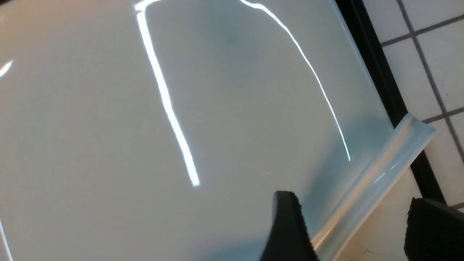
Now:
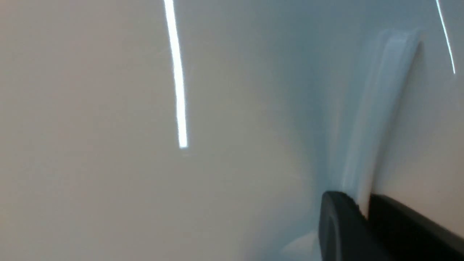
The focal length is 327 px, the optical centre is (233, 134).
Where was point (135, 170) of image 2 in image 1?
[129, 211]
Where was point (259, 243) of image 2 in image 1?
[232, 248]
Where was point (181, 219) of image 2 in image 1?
[170, 242]
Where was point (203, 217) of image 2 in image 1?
[186, 236]
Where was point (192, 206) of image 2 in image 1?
[176, 229]
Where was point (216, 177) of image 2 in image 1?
[189, 203]
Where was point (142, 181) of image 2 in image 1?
[135, 218]
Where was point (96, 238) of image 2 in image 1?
out of view
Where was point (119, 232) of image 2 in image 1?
out of view
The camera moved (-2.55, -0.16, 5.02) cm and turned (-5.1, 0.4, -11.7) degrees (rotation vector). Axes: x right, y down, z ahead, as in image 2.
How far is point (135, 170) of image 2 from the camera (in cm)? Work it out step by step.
In image 1: (129, 211)
Lens distortion: small
With the camera's turn undone = (129, 211) rotated by (5.1, -0.4, 11.7) degrees = (118, 159)
Parallax in x = 118 - 135 = -17 px
Pixels from centre = 118 - 233 = -115 px
Depth = (focal length * move right - pixels from centre * move ahead) / parallax = (327 * (-2.55) - (-115) * 5.02) / (-17) = (-833.85 - (-577.3)) / (-17) = -256.55 / (-17) = 15.1 cm
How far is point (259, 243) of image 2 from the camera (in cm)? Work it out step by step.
In image 1: (232, 248)
Lens distortion: small
With the camera's turn undone = (232, 248) rotated by (5.1, -0.4, 11.7) degrees = (210, 214)
Parallax in x = 210 - 259 = -49 px
Pixels from centre = 210 - 233 = -23 px
Depth = (focal length * move right - pixels from centre * move ahead) / parallax = (327 * (-2.55) - (-23) * 5.02) / (-49) = (-833.85 - (-115.46)) / (-49) = -718.39 / (-49) = 14.7 cm
